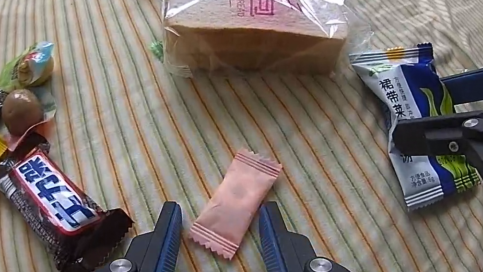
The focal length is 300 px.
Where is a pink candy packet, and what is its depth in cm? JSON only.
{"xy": [236, 210], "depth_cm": 12.6}
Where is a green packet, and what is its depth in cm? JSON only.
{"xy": [29, 65], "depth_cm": 14.9}
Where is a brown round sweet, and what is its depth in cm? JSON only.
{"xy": [20, 110], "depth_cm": 14.0}
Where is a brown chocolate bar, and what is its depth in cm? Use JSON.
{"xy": [58, 204], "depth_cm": 10.7}
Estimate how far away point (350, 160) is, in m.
0.140
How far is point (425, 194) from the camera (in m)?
0.121
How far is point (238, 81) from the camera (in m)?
0.164
